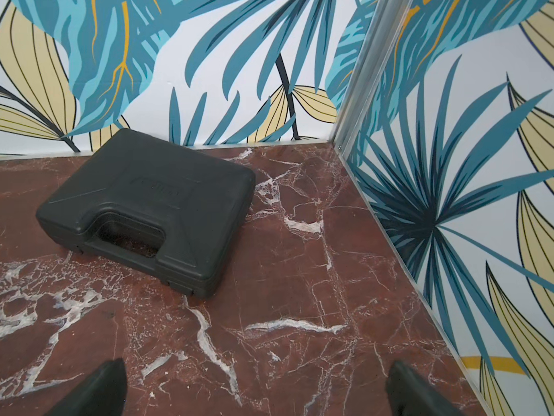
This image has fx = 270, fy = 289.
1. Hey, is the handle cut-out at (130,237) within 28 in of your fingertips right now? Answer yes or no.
yes
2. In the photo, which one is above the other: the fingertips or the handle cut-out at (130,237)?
the handle cut-out at (130,237)
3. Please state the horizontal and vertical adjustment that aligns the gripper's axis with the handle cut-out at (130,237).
left: 6.3 in / down: 3.5 in
